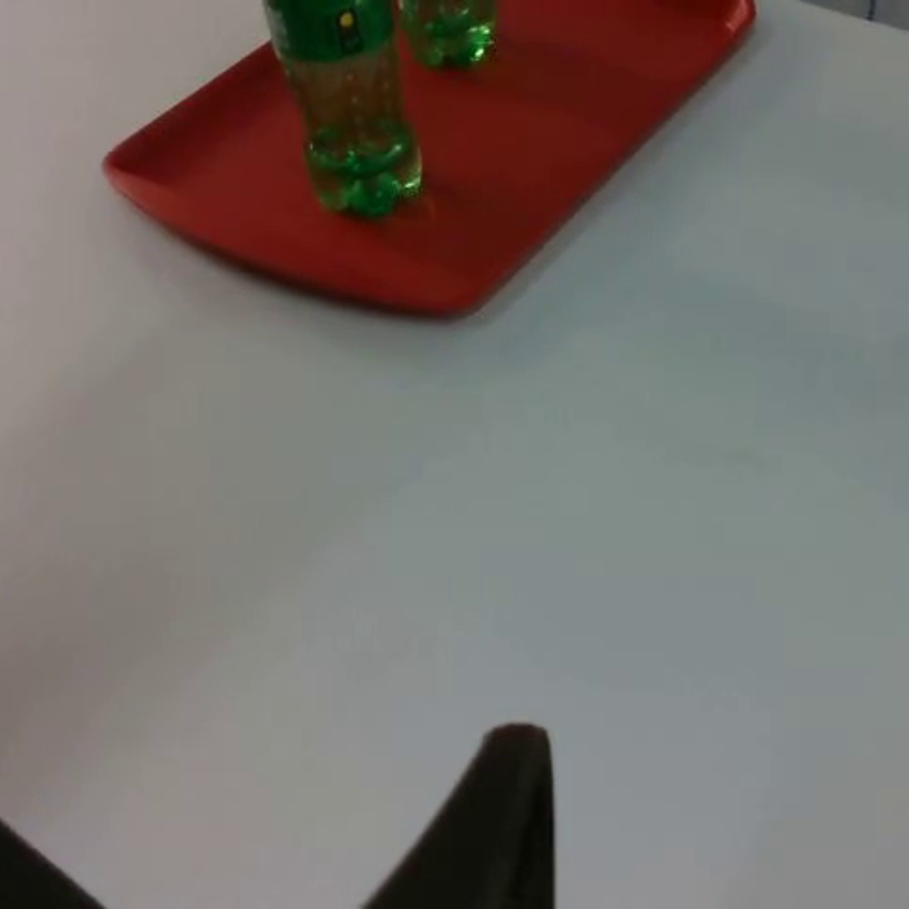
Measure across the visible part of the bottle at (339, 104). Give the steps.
Actual size ≈ 5.2 cm
Opposite edges: (302, 111), (401, 94)
Size in pixels = sqrt((401 - 302)^2 + (111 - 94)^2) = 100 px
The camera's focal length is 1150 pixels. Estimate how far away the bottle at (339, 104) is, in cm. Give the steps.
Distance from the camera = focal length * actual size / size in pixels = 1150 * 5.2 / 100 = 59.8 cm
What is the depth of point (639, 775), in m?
0.42
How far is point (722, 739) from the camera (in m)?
0.43
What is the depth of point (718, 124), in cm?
69.1
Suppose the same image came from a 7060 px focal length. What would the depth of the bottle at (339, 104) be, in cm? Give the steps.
Distance from the camera = focal length * actual size / size in pixels = 7060 * 5.2 / 100 = 367.1 cm
